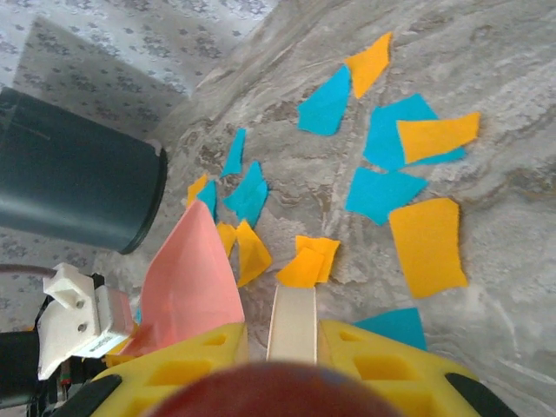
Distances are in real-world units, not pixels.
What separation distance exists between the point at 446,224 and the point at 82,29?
2.016 feet

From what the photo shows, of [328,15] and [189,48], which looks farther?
[189,48]

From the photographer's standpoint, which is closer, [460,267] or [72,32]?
[460,267]

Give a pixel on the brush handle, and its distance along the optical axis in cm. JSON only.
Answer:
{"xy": [292, 318], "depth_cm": 8.7}

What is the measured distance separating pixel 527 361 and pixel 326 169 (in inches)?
8.33

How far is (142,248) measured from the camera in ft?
2.036

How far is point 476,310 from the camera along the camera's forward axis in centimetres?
20.2

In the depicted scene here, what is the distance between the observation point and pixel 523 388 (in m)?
0.176

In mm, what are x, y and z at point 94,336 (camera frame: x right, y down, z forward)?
(-134, 92, 243)

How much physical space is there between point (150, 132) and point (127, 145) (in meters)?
0.179

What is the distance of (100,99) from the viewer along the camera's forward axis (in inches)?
27.06

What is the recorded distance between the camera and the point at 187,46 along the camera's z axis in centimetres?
57.3

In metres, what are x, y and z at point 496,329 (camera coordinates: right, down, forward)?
(0.124, 0.069, 0.192)

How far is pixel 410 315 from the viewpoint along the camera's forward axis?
22.9 cm

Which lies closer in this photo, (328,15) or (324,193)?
(324,193)

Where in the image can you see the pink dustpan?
(190, 277)

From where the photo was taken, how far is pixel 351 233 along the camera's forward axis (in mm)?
286

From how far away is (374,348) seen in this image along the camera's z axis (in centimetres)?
7.3

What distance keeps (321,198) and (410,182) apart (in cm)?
9.0
